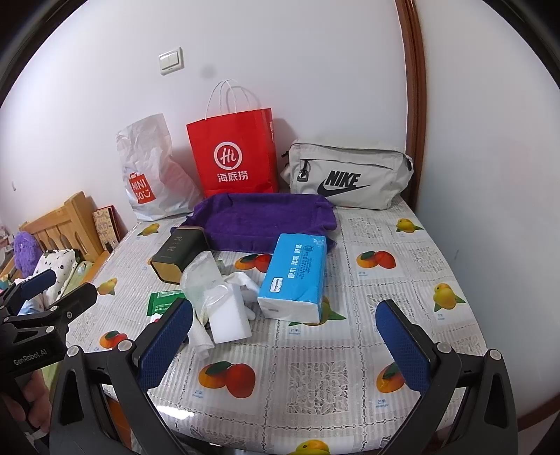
1. Which would use up less space in a suitcase: the blue tissue pack or the white Miniso plastic bag at pixel x=160, y=190?
The blue tissue pack.
2. Standing equally far from each, which of the blue tissue pack or the white Miniso plastic bag at pixel x=160, y=190 would call for the longer focal length to fill the shot?
The blue tissue pack.
3. Should the camera swing right or left to carry the white Miniso plastic bag at pixel x=160, y=190 away from the centre of the view?
Right.
